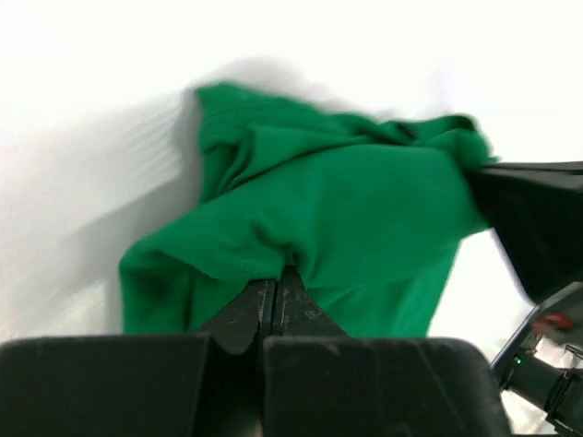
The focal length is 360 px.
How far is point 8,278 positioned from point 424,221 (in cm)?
17.3

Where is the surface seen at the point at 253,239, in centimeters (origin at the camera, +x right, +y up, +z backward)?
(-1.4, -0.8, -13.6)

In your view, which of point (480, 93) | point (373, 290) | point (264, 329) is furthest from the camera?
point (480, 93)

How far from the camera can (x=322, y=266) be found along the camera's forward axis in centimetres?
15.5

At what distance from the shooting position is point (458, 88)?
25.4cm

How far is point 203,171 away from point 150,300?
0.058m

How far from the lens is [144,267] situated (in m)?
0.139

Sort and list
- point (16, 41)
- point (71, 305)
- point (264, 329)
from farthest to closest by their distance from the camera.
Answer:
point (71, 305)
point (16, 41)
point (264, 329)

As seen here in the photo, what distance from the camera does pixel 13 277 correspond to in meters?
0.128

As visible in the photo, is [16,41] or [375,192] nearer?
[16,41]

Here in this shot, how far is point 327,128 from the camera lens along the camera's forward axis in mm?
171

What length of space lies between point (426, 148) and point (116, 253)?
6.07 inches

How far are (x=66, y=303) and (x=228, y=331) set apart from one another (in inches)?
3.96

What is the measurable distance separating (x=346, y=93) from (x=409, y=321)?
150 mm

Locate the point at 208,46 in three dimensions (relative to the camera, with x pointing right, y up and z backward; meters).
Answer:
(-0.033, 0.068, -0.144)

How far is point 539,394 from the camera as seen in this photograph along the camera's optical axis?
1.587 feet

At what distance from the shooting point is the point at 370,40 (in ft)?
0.631

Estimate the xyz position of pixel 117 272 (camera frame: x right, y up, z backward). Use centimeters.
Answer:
(-7.2, -2.2, -14.9)

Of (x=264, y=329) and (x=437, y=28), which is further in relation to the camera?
(x=437, y=28)

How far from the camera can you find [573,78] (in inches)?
14.56

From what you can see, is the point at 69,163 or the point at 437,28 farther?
the point at 437,28

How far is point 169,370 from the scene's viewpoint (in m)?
0.033

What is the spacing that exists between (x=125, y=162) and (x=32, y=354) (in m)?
0.118
